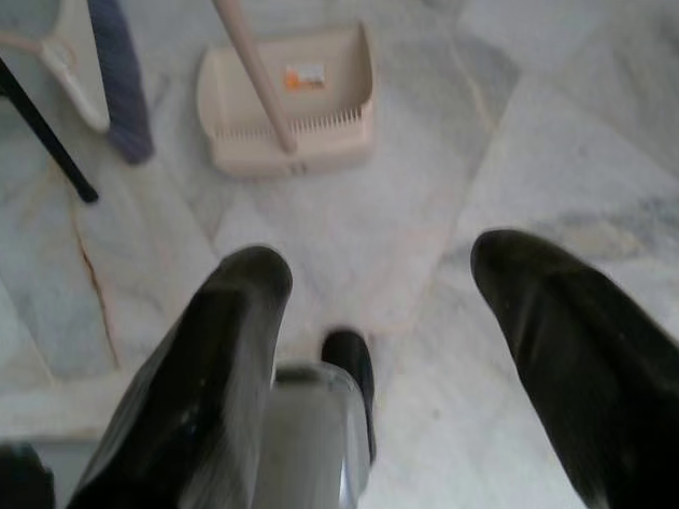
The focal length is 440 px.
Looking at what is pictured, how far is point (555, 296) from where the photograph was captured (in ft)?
0.23

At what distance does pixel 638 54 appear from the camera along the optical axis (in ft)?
2.24

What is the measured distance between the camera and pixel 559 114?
2.219 ft

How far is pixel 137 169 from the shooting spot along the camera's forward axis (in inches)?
27.90

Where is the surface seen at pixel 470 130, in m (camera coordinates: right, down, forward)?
(0.206, -0.194, 0.680)

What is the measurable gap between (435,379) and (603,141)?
17.55 inches

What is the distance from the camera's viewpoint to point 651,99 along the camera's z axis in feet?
2.20

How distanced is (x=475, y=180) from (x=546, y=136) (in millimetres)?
132

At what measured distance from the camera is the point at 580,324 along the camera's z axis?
0.07 m

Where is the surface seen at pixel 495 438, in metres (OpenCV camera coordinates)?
(0.220, 0.260, 0.617)

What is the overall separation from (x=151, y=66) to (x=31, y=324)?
465 millimetres

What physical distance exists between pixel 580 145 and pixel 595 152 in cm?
2.4

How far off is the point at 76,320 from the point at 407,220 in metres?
0.54

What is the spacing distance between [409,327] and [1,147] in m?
0.74

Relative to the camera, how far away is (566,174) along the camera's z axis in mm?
664

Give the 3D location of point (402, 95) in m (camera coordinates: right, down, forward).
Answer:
(0.101, -0.255, 0.692)

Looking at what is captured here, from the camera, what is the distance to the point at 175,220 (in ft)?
2.28

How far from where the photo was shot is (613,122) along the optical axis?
670 millimetres
